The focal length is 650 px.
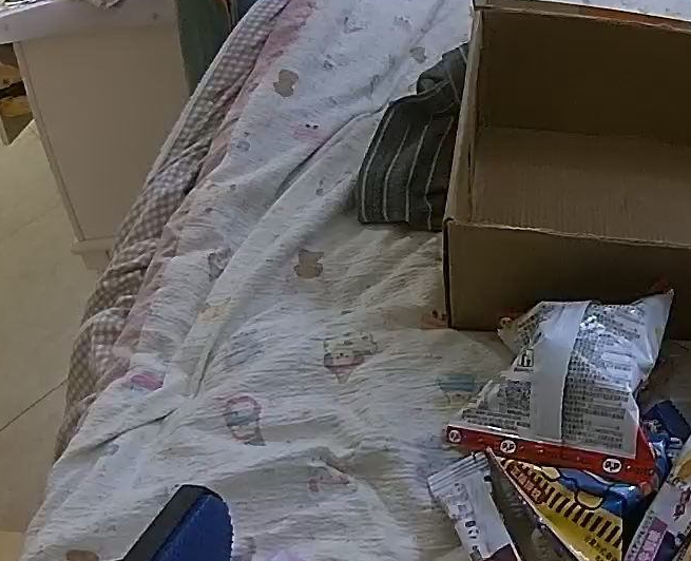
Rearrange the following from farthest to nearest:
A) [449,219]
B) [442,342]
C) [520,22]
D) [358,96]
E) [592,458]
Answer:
1. [358,96]
2. [520,22]
3. [442,342]
4. [449,219]
5. [592,458]

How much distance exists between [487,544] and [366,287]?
201mm

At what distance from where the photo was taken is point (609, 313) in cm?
26.9

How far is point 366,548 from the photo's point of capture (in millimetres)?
263

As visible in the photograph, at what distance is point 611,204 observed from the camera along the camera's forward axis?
0.408 m

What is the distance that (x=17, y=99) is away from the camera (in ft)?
3.088

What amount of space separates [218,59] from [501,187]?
30.3cm

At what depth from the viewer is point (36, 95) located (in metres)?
0.908

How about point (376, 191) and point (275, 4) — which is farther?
point (275, 4)

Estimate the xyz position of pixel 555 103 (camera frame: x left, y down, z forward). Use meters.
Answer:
(-0.144, -0.127, 0.431)

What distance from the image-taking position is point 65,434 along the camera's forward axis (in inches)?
16.59

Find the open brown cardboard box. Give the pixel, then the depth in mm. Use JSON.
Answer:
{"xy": [671, 160], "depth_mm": 423}

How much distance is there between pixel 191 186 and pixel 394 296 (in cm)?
24.1

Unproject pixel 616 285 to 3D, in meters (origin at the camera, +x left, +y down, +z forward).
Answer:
(-0.133, 0.002, 0.301)

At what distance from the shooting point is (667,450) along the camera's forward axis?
24.1cm

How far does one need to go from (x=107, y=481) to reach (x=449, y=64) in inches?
14.54

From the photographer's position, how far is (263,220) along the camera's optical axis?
0.456 meters

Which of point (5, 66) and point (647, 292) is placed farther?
point (5, 66)

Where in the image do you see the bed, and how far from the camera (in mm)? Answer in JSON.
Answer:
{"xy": [291, 224], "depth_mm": 451}
